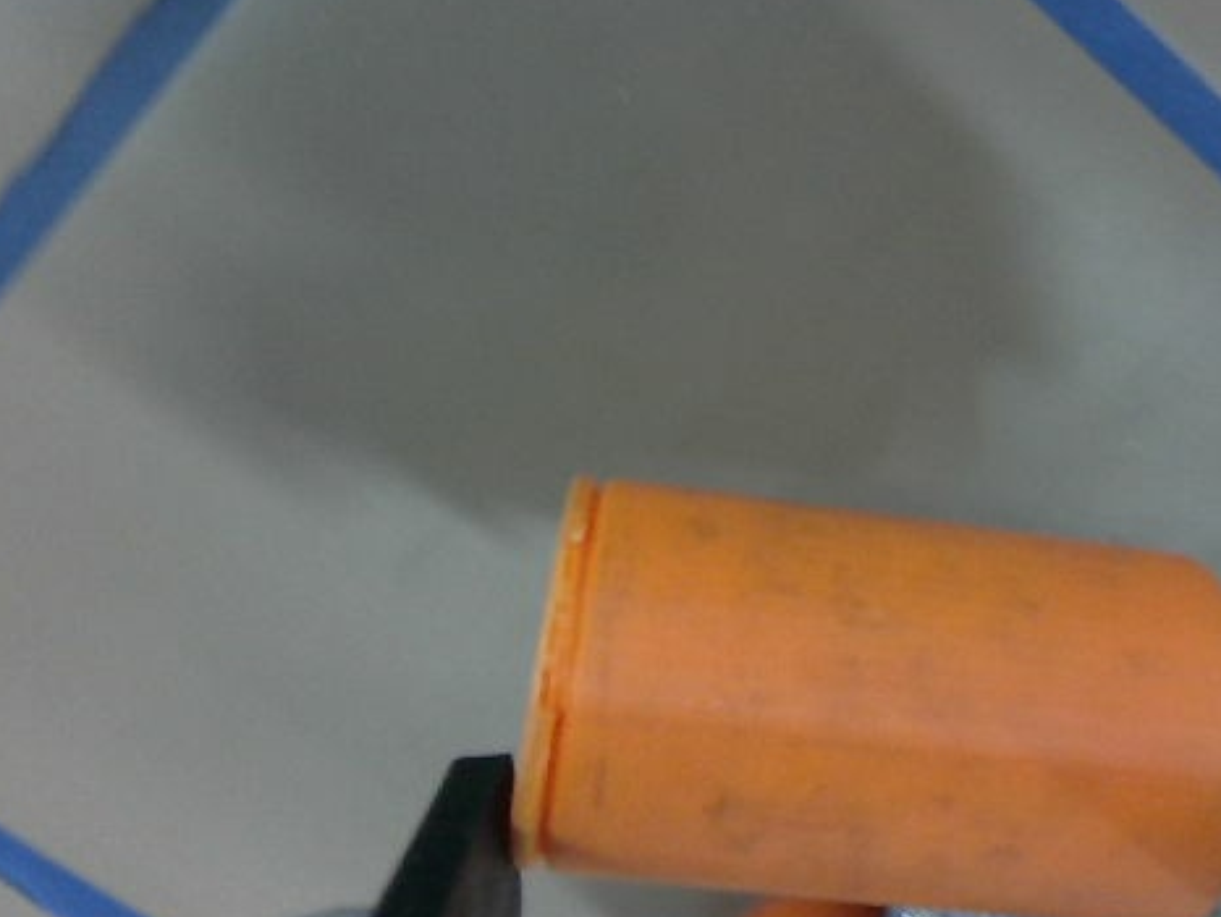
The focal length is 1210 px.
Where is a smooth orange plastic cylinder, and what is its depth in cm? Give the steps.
Position in the image: (797, 700)
Edge pixels: (872, 903), (920, 523)
Apparent size = sqrt((920 - 872)**2 + (903 - 523)**2) = 383 px
True size ~ 4.4 cm
Distance from the camera = focal length * true size / apparent size = 1210 * 4.4 / 383 = 13.9 cm
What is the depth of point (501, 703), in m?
0.22
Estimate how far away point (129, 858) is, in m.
0.22
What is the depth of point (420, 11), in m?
0.20
